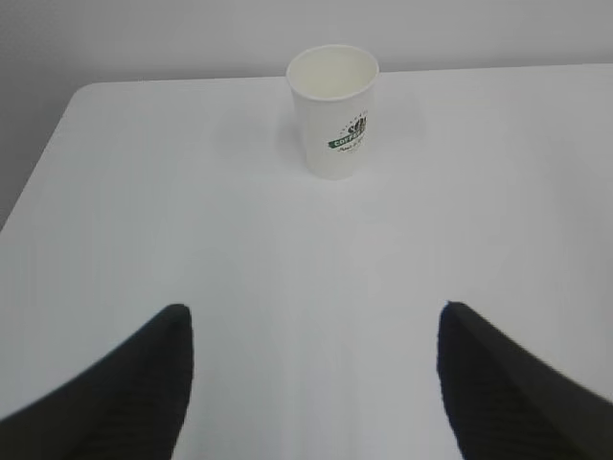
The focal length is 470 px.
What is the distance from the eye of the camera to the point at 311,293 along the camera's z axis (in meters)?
0.42

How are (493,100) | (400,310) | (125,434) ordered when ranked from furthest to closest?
1. (493,100)
2. (400,310)
3. (125,434)

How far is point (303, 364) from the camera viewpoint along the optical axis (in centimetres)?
37.7

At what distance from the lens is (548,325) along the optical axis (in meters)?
0.39

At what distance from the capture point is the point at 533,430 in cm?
7.4

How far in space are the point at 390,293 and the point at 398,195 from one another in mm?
119

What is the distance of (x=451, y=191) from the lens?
49.1cm

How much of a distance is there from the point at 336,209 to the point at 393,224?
0.195ft

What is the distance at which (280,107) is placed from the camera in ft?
1.95

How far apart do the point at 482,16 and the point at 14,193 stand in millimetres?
810

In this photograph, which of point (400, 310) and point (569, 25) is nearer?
point (400, 310)

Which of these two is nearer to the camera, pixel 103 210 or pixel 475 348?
pixel 475 348

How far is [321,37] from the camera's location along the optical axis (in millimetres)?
619

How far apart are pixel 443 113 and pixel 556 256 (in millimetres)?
220

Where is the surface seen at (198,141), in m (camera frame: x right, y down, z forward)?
(-0.128, -0.087, 0.561)

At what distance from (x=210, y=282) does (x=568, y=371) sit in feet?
0.99

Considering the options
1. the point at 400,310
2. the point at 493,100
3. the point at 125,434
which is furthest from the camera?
the point at 493,100

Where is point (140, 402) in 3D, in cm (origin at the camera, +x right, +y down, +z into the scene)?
(-3.0, 3.4, 8.5)

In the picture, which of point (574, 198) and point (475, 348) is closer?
point (475, 348)

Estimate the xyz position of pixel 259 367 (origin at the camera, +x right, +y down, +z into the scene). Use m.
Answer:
(-0.038, 0.122, 0.378)

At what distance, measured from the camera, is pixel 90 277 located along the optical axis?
17.37 inches

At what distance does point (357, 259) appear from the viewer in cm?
44.3

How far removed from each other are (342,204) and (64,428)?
1.403 ft
